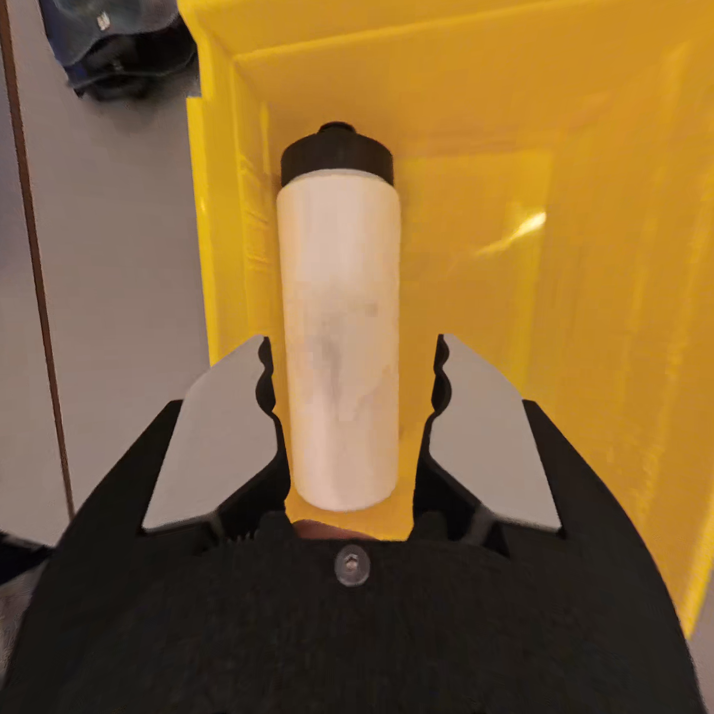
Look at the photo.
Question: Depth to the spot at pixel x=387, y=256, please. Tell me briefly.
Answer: The spot at pixel x=387, y=256 sits 16.5 centimetres from the camera.

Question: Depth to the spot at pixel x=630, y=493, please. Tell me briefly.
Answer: The spot at pixel x=630, y=493 sits 14.8 centimetres from the camera.

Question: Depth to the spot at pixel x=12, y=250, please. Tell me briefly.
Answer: The spot at pixel x=12, y=250 sits 29.3 centimetres from the camera.

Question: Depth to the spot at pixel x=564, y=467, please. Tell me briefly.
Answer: The spot at pixel x=564, y=467 sits 6.9 centimetres from the camera.

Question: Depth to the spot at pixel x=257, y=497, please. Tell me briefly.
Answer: The spot at pixel x=257, y=497 sits 6.7 centimetres from the camera.

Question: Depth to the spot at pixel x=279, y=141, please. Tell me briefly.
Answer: The spot at pixel x=279, y=141 sits 18.3 centimetres from the camera.

